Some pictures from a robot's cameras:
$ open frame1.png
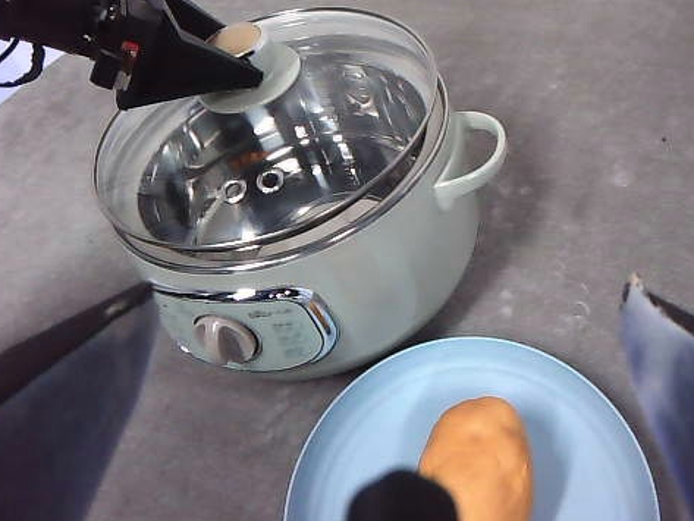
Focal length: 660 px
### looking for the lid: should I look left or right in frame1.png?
Left.

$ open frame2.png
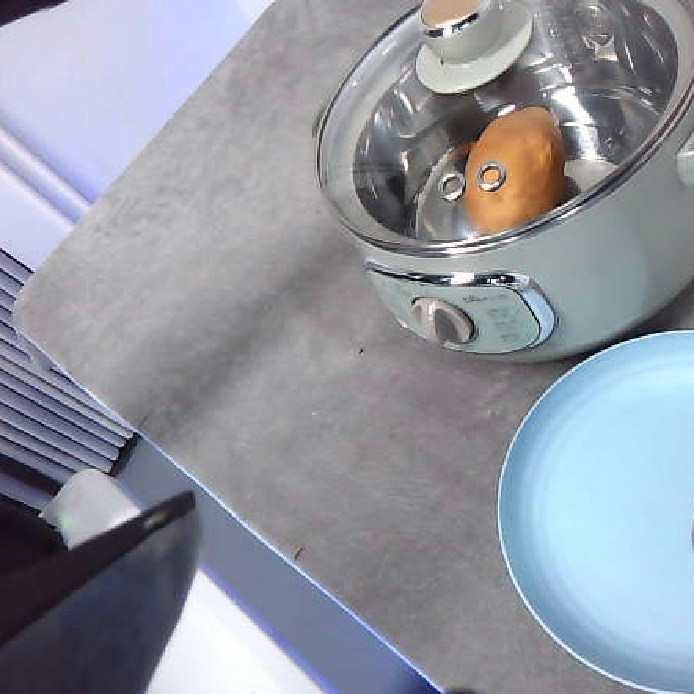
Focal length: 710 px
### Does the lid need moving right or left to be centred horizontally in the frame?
Left.

